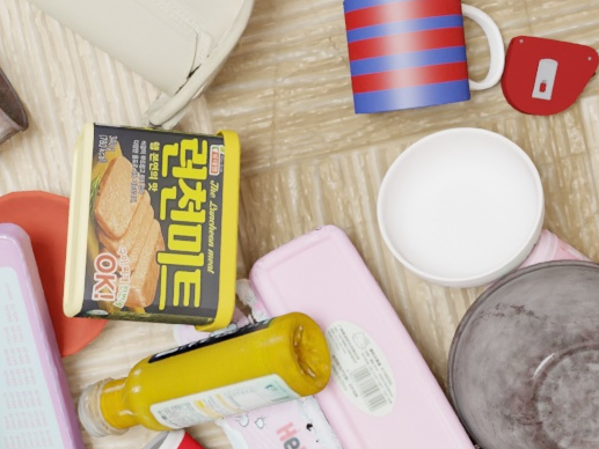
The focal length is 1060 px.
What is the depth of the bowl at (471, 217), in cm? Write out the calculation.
Opposite edges: (376, 208), (545, 208)
Actual size ~ 11.2 cm
Size in pixels = 545 - 376 = 169 px
Distance = focal length * actual size / size in pixels = 1060 * 11.2 / 169 = 70.2 cm
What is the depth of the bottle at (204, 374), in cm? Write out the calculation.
Opposite edges: (78, 414), (329, 347)
Actual size ~ 17.3 cm
Size in pixels = sqrt((329 - 78)**2 + (414 - 347)**2) = 260 px
Distance = focal length * actual size / size in pixels = 1060 * 17.3 / 260 = 70.5 cm
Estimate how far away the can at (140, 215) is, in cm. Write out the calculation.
Opposite edges: (151, 127), (151, 322)
Actual size ~ 12.9 cm
Size in pixels = 322 - 127 = 195 px
Distance = focal length * actual size / size in pixels = 1060 * 12.9 / 195 = 70.1 cm
